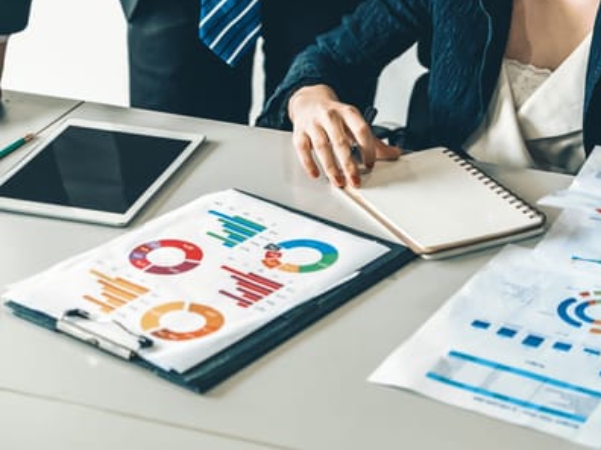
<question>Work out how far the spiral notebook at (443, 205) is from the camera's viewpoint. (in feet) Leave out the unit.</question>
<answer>4.7</answer>
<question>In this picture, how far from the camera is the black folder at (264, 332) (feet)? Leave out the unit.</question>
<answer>4.1</answer>
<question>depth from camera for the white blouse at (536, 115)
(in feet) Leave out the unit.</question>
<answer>5.5</answer>
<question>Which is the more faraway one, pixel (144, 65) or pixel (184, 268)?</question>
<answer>pixel (144, 65)</answer>
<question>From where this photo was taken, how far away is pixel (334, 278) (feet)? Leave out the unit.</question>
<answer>4.4</answer>
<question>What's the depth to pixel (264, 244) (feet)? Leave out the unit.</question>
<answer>4.5</answer>
